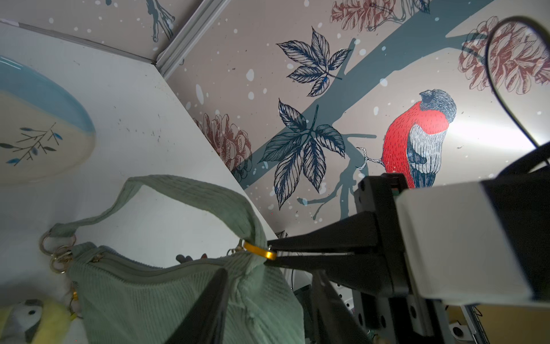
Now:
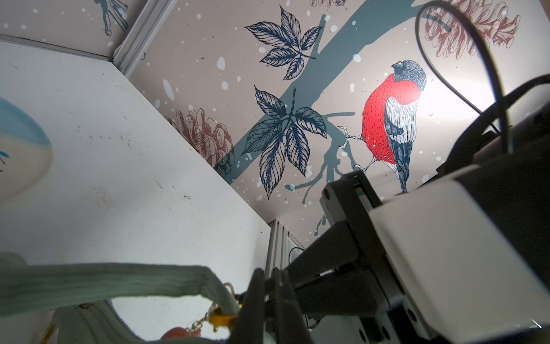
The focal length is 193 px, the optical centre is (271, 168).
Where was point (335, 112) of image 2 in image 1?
[356, 133]
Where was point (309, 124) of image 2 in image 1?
[328, 141]
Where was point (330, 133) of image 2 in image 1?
[348, 153]
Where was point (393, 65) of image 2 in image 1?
[421, 93]
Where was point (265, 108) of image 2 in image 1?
[287, 121]
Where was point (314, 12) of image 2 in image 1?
[344, 35]
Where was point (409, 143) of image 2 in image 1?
[432, 174]
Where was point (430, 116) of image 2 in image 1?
[458, 149]
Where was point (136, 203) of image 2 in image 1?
[157, 195]
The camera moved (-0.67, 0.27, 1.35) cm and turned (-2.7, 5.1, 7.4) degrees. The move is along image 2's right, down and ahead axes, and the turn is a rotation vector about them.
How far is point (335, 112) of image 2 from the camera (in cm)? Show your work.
Same point in image 1: (356, 133)
Lens distortion: small
Corrected for the turn = (356, 133) rotated by (2.7, -5.1, -7.4) degrees = (331, 115)
Disparity in x = 331 − 335 = -4 px, too small to triangulate
Estimated depth ≈ 62.7 cm
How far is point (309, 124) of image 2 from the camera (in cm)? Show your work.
Same point in image 1: (328, 141)
Lens distortion: small
Corrected for the turn = (328, 141) rotated by (2.7, -5.1, -7.4) degrees = (306, 126)
Disparity in x = 306 − 309 = -3 px, too small to triangulate
Estimated depth ≈ 64.7 cm
